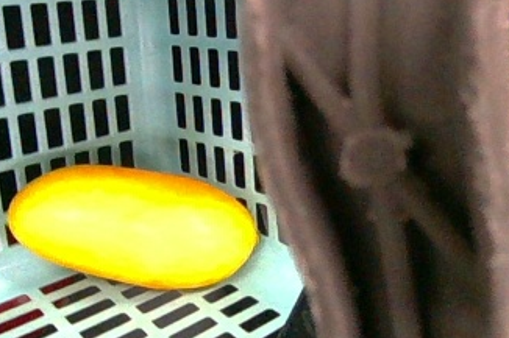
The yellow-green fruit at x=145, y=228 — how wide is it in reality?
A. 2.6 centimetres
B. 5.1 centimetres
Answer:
B
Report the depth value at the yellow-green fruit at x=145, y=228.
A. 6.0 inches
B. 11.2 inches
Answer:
B
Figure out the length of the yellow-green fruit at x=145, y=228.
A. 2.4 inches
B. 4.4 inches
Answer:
B
